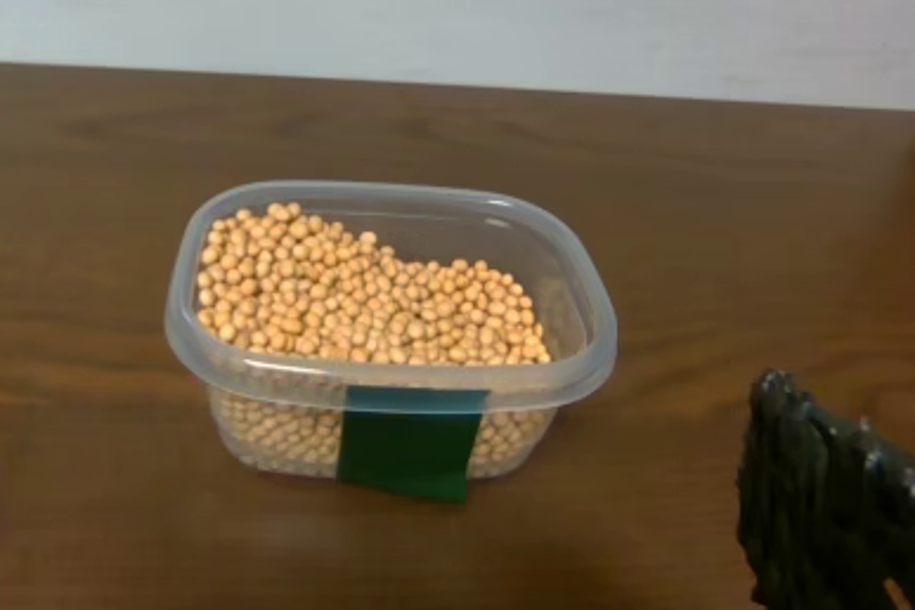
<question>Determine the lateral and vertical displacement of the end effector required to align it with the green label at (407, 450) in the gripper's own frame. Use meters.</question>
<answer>Right by 0.021 meters, down by 0.123 meters.</answer>
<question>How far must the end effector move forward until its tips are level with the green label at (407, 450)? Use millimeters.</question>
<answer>139 millimeters.</answer>
